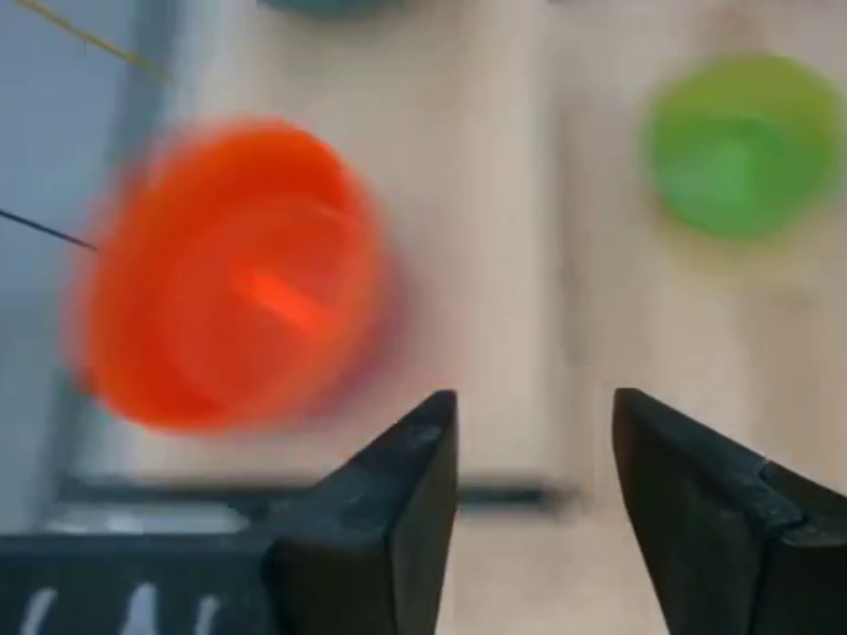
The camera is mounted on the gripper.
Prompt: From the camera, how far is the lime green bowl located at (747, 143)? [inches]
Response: 14.8 inches

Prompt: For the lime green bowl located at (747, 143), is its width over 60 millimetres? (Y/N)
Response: Y

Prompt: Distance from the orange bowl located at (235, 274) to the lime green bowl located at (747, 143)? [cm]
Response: 32.6 centimetres

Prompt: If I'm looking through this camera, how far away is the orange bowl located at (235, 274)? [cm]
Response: 23.8 centimetres

